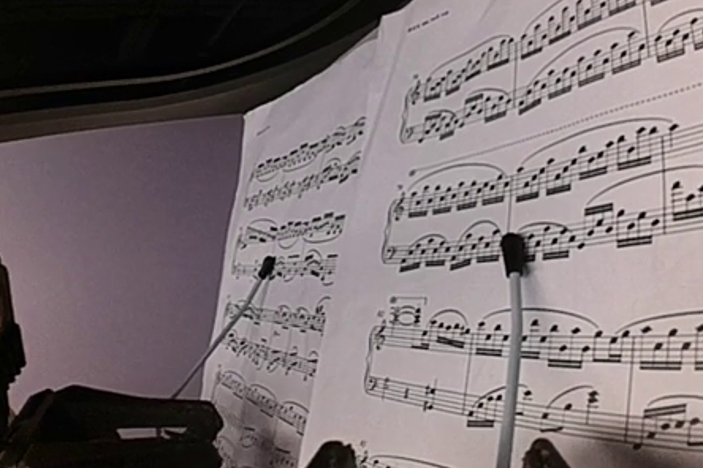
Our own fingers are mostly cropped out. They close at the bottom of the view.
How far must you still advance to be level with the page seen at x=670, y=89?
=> Approx. 5.4 cm
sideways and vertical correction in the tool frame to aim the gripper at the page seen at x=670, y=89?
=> 5.6 cm right, 5.9 cm up
